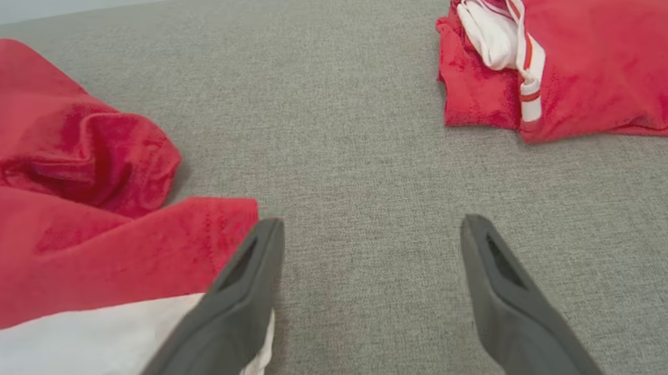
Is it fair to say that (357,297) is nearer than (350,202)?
Yes

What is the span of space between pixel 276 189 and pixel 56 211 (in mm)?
91

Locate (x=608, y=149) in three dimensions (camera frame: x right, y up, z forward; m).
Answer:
(0.141, 0.020, 0.214)

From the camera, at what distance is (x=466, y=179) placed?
8.44 inches

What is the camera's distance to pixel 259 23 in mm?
366

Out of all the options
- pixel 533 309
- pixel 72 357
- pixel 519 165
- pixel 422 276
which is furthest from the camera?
pixel 519 165

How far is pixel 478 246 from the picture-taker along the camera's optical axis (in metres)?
0.10

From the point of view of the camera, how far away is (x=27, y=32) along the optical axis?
1.388 feet

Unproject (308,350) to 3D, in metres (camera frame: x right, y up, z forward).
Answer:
(-0.010, -0.064, 0.173)

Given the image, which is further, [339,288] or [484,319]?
[339,288]

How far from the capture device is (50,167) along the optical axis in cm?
19.8

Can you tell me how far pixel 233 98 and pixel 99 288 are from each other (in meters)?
0.15

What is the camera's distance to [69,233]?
17.2 cm

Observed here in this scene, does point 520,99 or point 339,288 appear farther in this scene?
point 520,99

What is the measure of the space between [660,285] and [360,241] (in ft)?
0.42

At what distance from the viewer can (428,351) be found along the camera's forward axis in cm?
16.5

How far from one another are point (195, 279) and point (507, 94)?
0.18 m

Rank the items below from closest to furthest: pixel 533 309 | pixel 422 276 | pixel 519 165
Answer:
1. pixel 533 309
2. pixel 422 276
3. pixel 519 165

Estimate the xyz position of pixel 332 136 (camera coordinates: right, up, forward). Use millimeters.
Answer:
(0, 28, 247)

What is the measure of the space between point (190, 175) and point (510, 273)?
0.19 meters

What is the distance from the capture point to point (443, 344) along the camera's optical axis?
0.544 feet

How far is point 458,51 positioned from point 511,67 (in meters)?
0.03

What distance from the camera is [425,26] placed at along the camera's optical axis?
0.33 m
